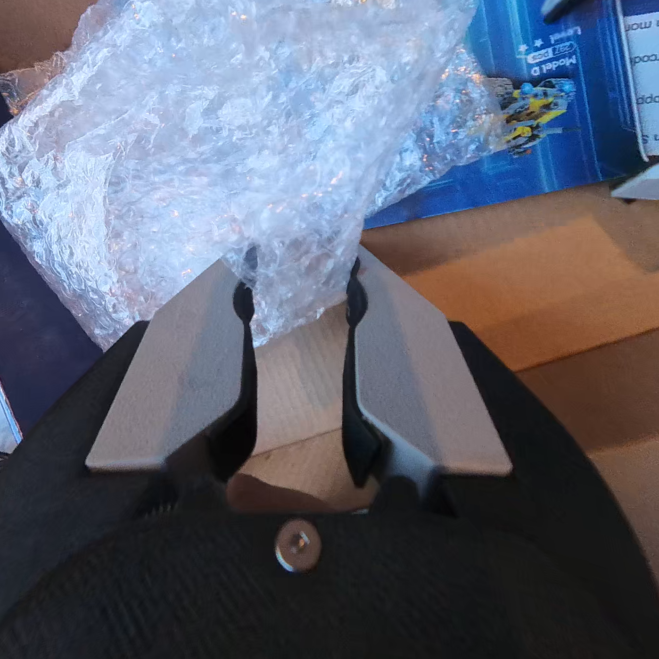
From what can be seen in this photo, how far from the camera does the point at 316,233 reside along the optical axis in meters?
0.097

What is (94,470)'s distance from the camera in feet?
0.208

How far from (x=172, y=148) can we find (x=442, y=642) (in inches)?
5.29

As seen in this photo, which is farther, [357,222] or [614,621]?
[357,222]

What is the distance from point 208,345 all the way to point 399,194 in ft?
0.280

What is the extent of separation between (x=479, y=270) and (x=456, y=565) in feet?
0.359

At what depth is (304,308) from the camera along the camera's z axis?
0.356 feet

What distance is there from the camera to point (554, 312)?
139 mm

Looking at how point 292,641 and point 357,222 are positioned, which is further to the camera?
point 357,222

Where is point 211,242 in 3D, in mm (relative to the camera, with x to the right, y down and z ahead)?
(-38, -29, 115)

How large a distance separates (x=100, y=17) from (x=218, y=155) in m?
0.080

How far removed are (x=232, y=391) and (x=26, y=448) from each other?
1.40 inches

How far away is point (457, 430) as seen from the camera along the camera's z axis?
0.074 metres

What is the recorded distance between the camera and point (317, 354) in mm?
164

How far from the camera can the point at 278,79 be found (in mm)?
109

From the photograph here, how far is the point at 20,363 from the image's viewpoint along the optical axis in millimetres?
134

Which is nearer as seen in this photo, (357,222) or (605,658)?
(605,658)

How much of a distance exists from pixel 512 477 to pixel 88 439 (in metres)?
0.072

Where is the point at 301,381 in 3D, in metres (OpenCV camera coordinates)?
(-0.013, 0.020, 0.169)

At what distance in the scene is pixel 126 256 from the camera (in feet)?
0.418

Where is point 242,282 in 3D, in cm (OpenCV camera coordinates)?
(-2.5, -1.4, 10.5)
